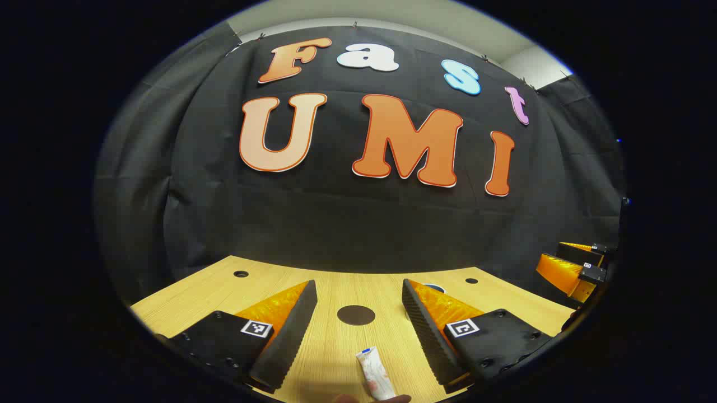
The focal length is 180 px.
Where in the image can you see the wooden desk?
[336, 342]

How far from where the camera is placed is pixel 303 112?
500mm

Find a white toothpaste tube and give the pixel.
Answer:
(376, 374)

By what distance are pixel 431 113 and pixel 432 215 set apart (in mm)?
409

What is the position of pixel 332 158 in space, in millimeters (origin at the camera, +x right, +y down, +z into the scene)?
(-79, -165, 530)

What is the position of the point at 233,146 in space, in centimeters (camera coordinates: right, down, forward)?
(-45.5, -24.5, 50.8)

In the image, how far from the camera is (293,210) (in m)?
0.542

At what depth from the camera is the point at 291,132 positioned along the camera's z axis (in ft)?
1.657

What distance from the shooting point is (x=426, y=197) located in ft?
1.852

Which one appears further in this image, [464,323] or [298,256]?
[298,256]

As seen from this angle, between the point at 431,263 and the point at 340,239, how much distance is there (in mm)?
342

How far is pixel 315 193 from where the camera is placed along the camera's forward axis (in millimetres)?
544

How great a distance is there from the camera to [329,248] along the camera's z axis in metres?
0.553

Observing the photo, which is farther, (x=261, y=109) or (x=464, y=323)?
(x=261, y=109)

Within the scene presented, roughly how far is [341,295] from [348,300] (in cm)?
2.8

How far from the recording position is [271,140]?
1.651 feet

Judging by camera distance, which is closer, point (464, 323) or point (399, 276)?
point (464, 323)

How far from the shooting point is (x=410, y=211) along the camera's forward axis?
0.564 metres

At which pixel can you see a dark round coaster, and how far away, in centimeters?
[356,315], 30.9 centimeters

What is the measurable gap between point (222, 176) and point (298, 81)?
1.618 feet
